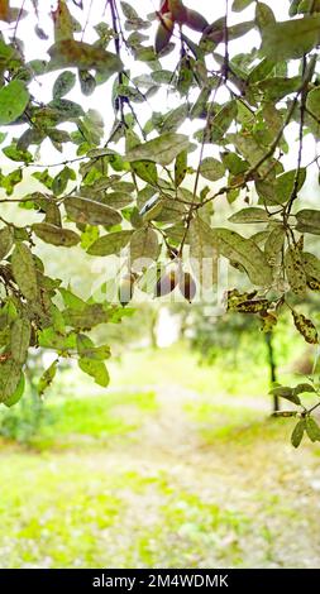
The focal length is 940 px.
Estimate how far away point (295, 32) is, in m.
0.544
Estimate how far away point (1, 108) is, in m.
0.627
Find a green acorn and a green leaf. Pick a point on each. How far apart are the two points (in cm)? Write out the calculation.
Green acorn: pixel (163, 32), depth ≈ 66.8 cm
Green leaf: pixel (82, 57), depth ≈ 56.8 cm
Gap in the image plane ≈ 6.6 cm
Depth gap = 66.8 - 56.8 = 10.0 cm
Distance = sqrt(gap in the image plane^2 + depth gap^2) = sqrt(6.6^2 + 10.0^2) = 12.0 cm
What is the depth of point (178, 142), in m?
0.611
